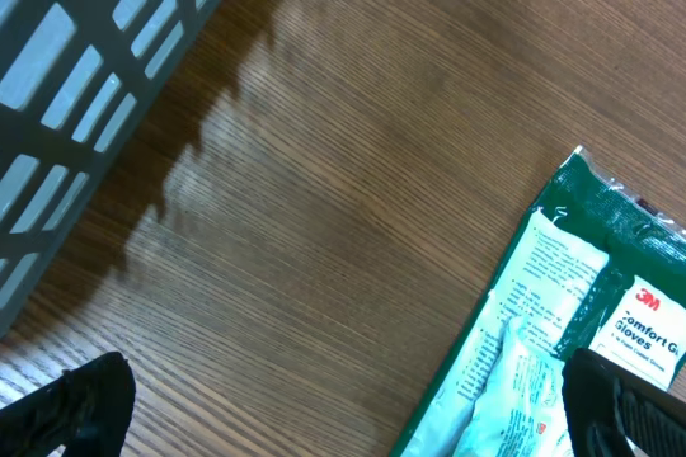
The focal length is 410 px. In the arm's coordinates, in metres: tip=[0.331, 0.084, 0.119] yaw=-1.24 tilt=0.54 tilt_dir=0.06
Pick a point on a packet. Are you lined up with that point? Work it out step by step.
Packet: pixel (609, 279)
Going straight down, the gripper lands at: (309, 306)
Error right in the image ≈ 0.175 m
Error up in the image ≈ 0.015 m
Image right, in the arm's axes = (cos(yaw), sin(yaw)) = (cos(-1.24), sin(-1.24)) = (0.325, -0.946)
Image up, in the arm's axes = (-sin(yaw), cos(yaw)) = (0.946, 0.325)
Move = error right * image right + error up * image up = 0.175 * (0.325, -0.946) + 0.015 * (0.946, 0.325) = (0.071, -0.161) m
New position = tip + move = (0.331, 0.084) + (0.071, -0.161) = (0.402, -0.077) m
Length of the move = sqrt(0.071^2 + (-0.161)^2) = 0.176 m
Lined up (within 0.02 m)? 0.176 >= 0.02, so no
